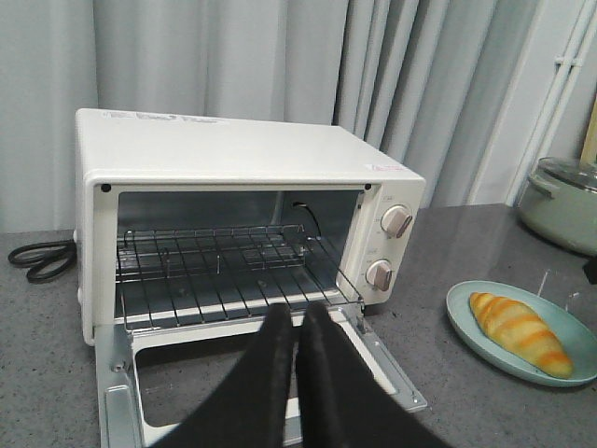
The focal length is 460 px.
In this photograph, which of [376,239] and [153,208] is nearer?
[376,239]

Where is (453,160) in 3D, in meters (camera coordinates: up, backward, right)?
(0.095, -1.010, 0.340)

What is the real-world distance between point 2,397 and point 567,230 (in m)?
0.923

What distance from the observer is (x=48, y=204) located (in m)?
0.637

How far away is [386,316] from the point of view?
1.948 ft

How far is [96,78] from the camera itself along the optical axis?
604 millimetres

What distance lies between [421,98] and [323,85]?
8.58 inches

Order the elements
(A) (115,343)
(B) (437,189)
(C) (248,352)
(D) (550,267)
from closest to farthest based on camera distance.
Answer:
(C) (248,352) < (A) (115,343) < (D) (550,267) < (B) (437,189)

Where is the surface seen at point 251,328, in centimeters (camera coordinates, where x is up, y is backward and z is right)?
(-13.2, -48.4, -5.1)

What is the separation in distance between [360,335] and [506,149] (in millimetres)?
727

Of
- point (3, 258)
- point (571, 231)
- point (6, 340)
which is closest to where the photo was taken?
point (6, 340)

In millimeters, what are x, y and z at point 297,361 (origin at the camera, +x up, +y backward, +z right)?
(-38, -111, -1)

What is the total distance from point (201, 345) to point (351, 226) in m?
0.213

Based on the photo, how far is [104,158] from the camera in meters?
0.402

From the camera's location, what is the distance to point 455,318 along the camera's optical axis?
0.593 metres

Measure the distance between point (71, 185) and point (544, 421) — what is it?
2.097ft

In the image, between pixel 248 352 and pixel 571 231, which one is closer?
pixel 248 352

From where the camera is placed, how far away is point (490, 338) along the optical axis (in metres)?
0.590

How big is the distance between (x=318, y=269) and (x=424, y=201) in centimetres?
46.9

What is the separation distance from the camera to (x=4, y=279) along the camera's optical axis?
539 mm

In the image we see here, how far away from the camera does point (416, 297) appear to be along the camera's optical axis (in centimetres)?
64.8

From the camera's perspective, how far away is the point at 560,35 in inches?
37.72

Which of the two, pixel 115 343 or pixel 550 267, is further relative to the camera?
pixel 550 267
